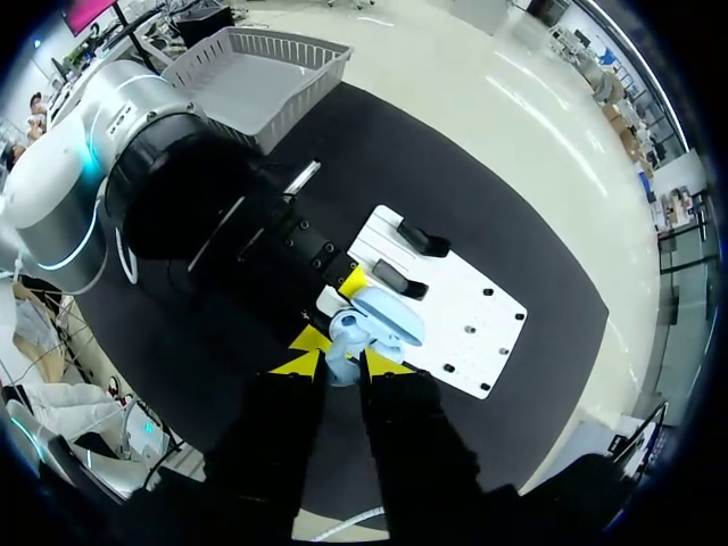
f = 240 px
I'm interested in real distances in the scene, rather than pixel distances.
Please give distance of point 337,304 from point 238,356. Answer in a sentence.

The segment joining point 337,304 and point 238,356 has a length of 147 mm.

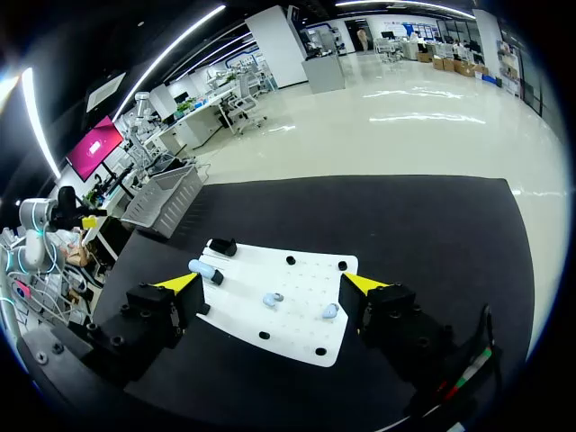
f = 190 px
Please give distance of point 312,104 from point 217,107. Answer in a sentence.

The segment joining point 312,104 and point 217,107 has a length of 2292 mm.

